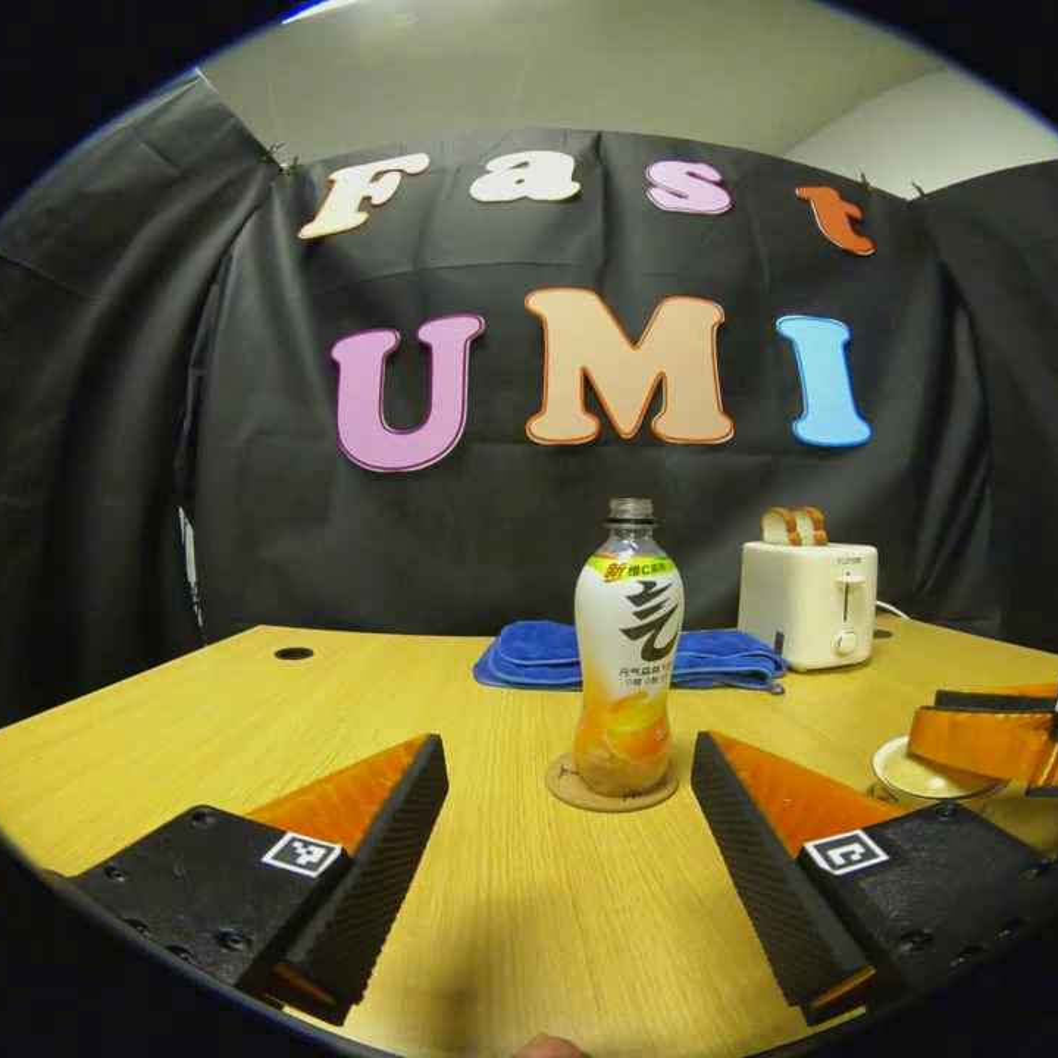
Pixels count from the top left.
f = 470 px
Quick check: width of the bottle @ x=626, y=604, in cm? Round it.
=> 5 cm
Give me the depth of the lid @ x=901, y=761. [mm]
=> 189 mm
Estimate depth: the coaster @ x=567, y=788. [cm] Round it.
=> 26 cm
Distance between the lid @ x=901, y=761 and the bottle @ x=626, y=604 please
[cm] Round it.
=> 20 cm
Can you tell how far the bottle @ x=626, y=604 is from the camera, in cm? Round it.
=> 23 cm
